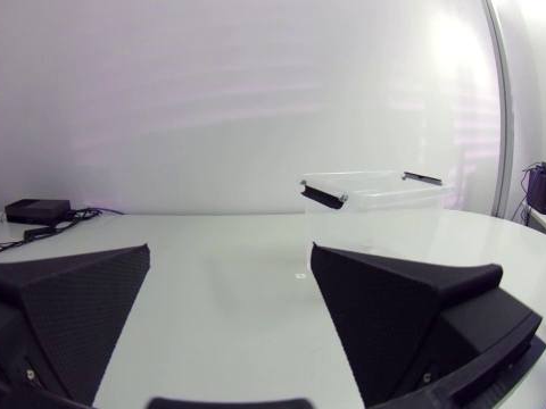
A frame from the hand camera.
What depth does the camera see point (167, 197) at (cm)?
76.7 centimeters.
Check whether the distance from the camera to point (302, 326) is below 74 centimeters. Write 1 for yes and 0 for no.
1
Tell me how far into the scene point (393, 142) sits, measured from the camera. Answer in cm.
86.0 centimeters.
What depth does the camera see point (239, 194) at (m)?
0.806 meters.
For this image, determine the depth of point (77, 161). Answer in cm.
67.4 centimeters.
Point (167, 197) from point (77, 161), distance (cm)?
34.8 centimeters.
